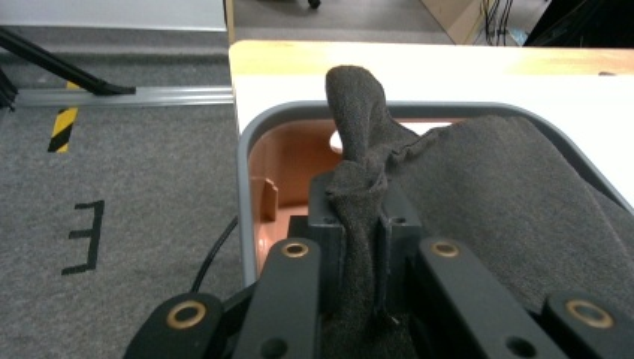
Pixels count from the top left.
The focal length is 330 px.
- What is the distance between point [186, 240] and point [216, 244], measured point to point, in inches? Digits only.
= 3
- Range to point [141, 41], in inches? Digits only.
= 49
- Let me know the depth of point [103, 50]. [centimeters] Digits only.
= 122
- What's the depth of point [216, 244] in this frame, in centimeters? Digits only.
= 85
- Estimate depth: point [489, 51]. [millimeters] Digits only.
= 465
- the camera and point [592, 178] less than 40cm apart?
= yes
